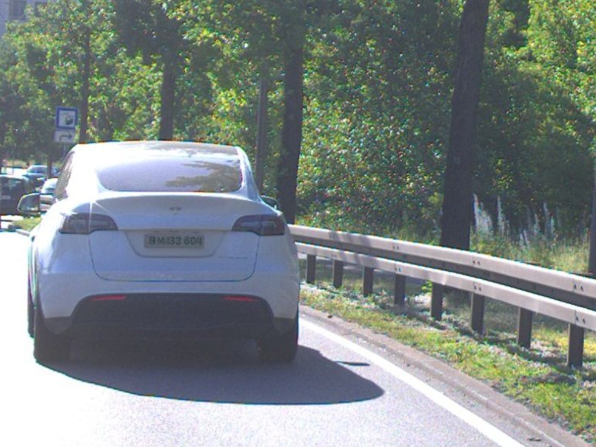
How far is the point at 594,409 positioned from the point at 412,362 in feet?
16.2

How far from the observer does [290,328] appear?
18.5m

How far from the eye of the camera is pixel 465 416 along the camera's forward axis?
15702mm

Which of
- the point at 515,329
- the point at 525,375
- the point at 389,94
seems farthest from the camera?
the point at 389,94

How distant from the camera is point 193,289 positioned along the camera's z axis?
18.2 metres

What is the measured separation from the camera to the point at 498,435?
14.6 m

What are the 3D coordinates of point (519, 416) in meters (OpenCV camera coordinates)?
(1.30, 1.13, 15.67)

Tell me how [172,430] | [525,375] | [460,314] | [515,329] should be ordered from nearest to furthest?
1. [172,430]
2. [525,375]
3. [515,329]
4. [460,314]

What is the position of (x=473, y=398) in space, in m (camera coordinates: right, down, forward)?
(1.11, 1.09, 16.85)

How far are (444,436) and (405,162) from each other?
135 ft

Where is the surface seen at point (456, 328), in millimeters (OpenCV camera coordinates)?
(1349, 885, 22742)

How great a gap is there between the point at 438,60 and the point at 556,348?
34.5 m

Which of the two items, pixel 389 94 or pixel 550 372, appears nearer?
pixel 550 372

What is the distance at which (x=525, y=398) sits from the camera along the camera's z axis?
16115mm

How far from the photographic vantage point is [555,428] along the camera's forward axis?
47.5 feet

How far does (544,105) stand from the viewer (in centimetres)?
5386

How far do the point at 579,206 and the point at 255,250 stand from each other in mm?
31806

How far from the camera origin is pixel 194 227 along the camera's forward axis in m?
18.3

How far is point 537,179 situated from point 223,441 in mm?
40511

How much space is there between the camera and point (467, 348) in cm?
2016

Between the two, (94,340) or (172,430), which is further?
(94,340)

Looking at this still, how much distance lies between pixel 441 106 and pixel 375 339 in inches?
1334

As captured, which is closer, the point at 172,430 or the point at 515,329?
the point at 172,430
